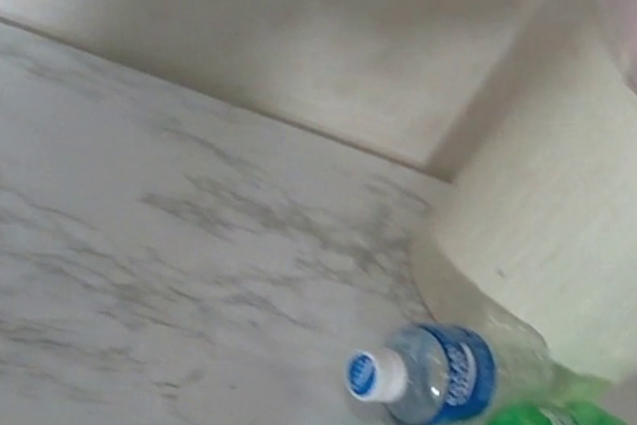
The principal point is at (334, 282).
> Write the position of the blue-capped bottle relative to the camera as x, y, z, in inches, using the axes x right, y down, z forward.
2.4, 2.1, 14.9
